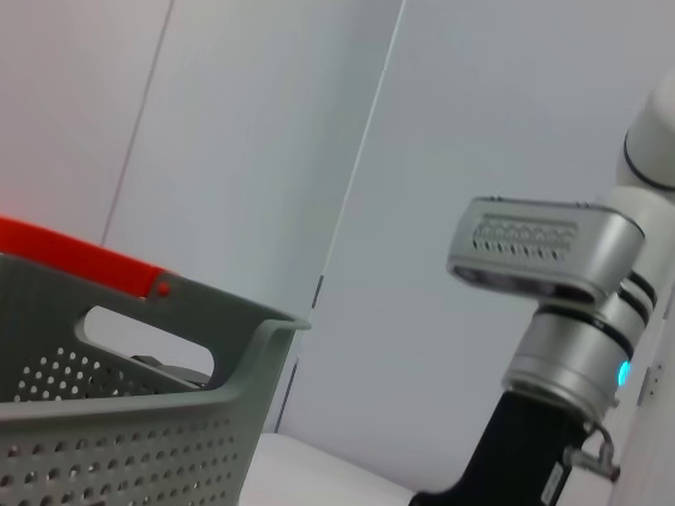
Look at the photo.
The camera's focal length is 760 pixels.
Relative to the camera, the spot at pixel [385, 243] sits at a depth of 961 mm.
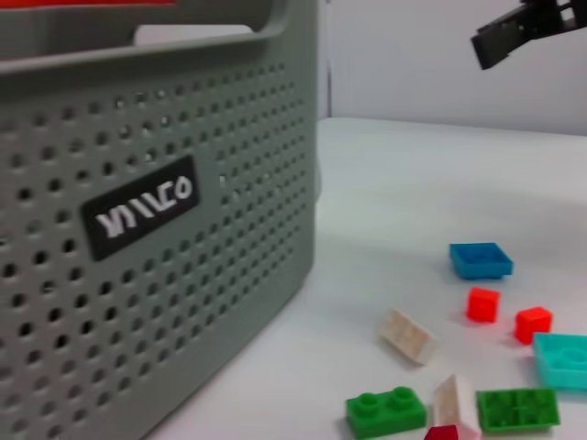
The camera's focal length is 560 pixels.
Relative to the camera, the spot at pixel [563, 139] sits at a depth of 697 mm.
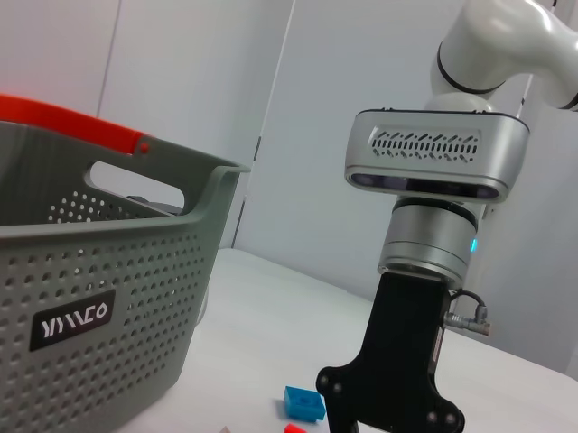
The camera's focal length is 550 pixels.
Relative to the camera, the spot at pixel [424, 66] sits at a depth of 881 mm.
